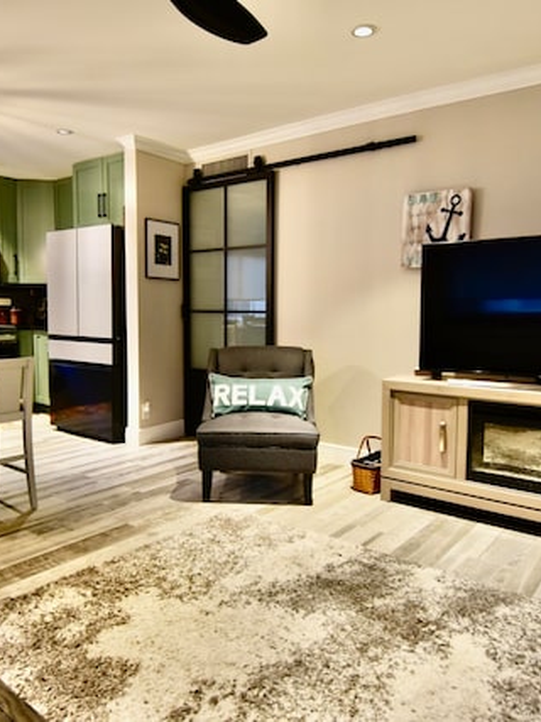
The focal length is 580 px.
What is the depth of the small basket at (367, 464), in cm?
360.5
